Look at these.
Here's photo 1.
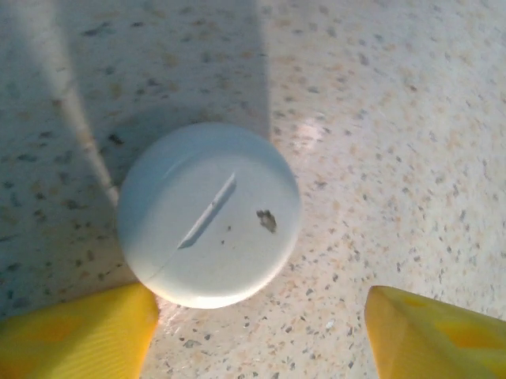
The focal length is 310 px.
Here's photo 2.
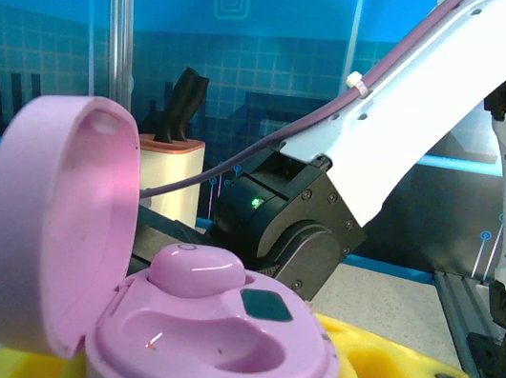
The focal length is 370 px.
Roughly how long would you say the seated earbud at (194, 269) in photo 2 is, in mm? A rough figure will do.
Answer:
Estimated 20 mm.
